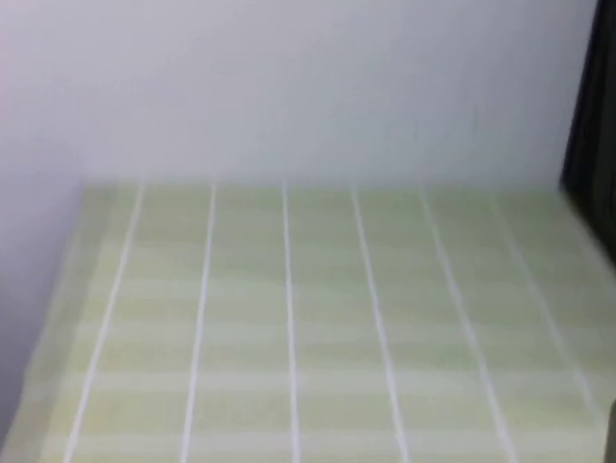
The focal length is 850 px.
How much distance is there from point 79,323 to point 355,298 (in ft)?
0.50

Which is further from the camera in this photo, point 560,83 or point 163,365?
point 560,83

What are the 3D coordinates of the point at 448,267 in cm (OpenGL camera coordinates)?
(8.7, -2.2, -52.6)

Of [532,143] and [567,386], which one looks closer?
[567,386]

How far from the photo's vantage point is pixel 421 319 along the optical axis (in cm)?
47.7

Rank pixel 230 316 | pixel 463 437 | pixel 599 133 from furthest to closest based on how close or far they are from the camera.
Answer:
pixel 599 133 → pixel 230 316 → pixel 463 437

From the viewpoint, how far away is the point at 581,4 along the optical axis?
557 millimetres

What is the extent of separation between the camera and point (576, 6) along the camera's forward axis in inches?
21.93

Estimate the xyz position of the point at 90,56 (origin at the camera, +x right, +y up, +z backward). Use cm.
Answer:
(-13.8, 11.2, -55.6)

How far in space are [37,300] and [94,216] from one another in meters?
0.12

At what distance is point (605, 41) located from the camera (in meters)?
0.55

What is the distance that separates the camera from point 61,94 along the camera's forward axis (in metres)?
0.57

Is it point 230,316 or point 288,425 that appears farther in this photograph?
point 230,316

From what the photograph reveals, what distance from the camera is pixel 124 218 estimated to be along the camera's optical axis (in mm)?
558

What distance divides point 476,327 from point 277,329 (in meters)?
0.11

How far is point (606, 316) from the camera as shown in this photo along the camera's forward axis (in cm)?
48.8

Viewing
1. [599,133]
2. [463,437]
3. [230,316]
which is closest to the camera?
[463,437]

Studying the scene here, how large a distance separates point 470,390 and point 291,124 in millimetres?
243

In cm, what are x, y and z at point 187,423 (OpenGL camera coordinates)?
(-5.6, -8.9, -40.0)

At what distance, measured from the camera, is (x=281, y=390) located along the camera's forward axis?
1.383 ft

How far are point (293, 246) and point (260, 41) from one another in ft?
0.45

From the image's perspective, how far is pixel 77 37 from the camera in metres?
0.55

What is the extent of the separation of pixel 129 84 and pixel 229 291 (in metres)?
0.17
